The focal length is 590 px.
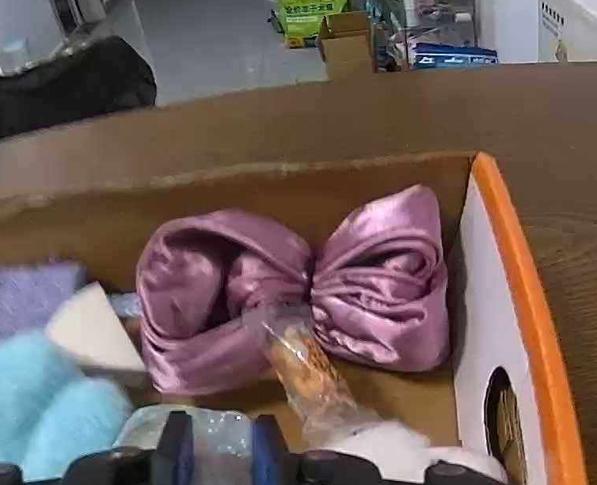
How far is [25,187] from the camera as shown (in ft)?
1.309

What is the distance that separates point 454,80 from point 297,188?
0.253 m

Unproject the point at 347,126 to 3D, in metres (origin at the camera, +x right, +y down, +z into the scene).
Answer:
(0.034, -0.078, 0.390)

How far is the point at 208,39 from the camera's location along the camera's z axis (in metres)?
2.936

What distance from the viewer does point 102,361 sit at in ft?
0.699

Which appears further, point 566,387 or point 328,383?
point 328,383

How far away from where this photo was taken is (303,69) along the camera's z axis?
238.2cm

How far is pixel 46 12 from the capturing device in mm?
2972

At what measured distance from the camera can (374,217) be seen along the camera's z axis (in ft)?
0.698

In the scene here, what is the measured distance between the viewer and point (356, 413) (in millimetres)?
167

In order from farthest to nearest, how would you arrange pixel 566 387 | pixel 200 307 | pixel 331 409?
pixel 200 307, pixel 331 409, pixel 566 387

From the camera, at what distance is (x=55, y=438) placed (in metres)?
0.173

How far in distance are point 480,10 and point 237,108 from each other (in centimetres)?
155.6

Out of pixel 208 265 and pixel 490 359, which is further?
pixel 208 265

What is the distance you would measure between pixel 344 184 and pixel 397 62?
181.5cm

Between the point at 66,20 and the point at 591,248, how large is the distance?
3.630 meters

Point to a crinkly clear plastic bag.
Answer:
[220, 434]

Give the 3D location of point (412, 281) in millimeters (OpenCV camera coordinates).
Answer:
(40, 13, 202)

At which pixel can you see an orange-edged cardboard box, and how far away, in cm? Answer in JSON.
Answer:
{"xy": [528, 272], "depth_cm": 16.1}

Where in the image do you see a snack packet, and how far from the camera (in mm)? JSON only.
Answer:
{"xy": [303, 360], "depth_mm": 185}
